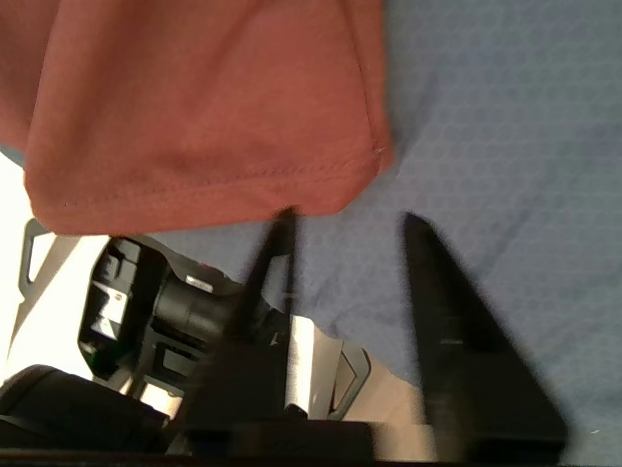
How far from the camera would you say pixel column 323, row 47 is?
a: 0.353m
b: 0.035m
c: 0.164m
d: 0.076m
c
Work out how far pixel column 337, row 197 is from the camera's viewpoint.
a: 0.187m
b: 0.288m
a
Give the depth of pixel column 573, row 117 relative to the camera.
a: 0.087m
b: 0.171m
c: 0.658m
d: 0.335m
b
Tell me the distance between the camera and the shorts at column 202, row 129.
a: 0.406m
b: 0.188m
b
Checking: how far is pixel column 423, row 97 from my camera right now?
a: 0.179m
b: 0.027m
c: 0.050m
d: 0.095m
a
